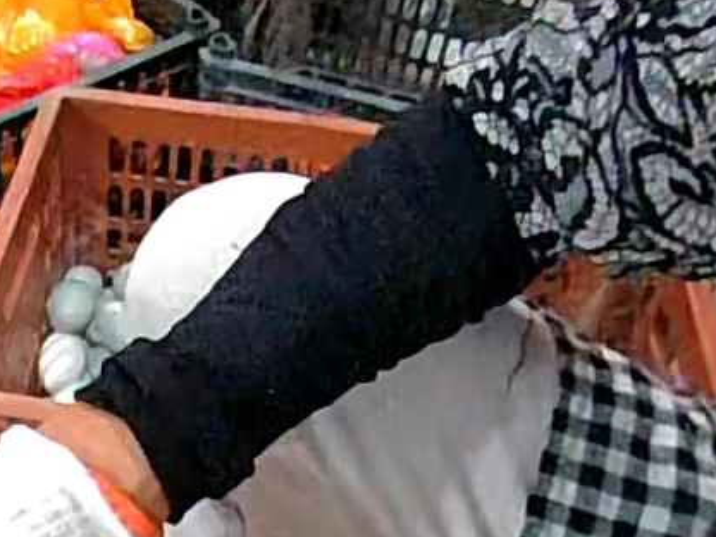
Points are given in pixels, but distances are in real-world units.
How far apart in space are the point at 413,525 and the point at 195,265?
12.8cm

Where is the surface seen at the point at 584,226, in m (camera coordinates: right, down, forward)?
(0.070, -0.014, 0.375)

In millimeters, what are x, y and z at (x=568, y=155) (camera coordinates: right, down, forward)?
(64, -37, 366)

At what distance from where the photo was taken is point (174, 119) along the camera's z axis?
799 mm

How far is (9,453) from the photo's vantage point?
13.06 inches

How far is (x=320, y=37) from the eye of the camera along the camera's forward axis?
1.181 metres

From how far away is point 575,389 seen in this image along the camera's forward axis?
1.484 ft

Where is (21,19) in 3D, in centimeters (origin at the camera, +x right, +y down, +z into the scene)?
(-29.8, -22.4, 90.5)

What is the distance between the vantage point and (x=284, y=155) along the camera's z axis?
82.2 cm

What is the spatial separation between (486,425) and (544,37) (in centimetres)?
15.0

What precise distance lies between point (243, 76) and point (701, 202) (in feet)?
1.908

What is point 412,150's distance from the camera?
0.378 m

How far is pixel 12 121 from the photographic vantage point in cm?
79.1

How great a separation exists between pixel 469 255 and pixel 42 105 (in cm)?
49.9

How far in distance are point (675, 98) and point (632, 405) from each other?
0.539 ft

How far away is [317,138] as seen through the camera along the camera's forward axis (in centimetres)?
81.2

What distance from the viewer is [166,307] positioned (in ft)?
1.363
